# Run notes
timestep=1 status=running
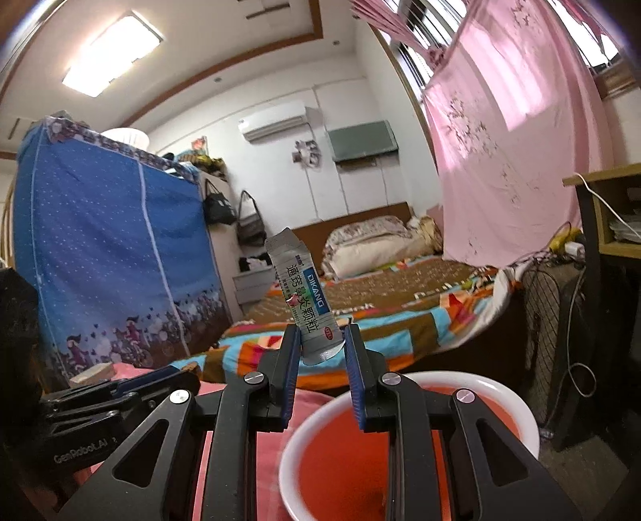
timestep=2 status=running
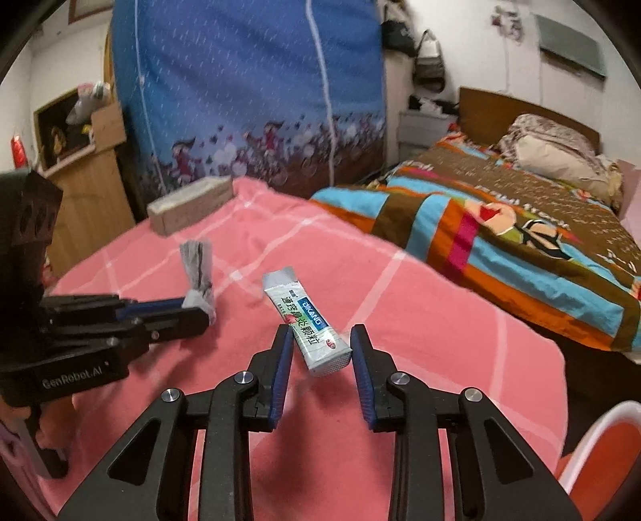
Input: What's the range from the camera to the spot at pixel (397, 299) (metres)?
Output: roughly 0.2 m
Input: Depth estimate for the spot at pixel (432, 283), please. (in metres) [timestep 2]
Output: roughly 0.2 m
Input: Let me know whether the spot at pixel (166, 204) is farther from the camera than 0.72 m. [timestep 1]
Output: yes
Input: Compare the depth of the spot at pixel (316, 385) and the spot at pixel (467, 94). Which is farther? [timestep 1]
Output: the spot at pixel (467, 94)
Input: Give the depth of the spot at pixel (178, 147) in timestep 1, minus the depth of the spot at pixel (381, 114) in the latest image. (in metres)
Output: 1.4 m
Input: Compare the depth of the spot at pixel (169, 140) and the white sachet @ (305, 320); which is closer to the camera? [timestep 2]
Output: the white sachet @ (305, 320)
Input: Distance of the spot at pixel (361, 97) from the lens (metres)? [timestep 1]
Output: roughly 2.4 m
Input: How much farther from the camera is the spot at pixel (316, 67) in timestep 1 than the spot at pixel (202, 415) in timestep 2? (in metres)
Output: 2.4 m
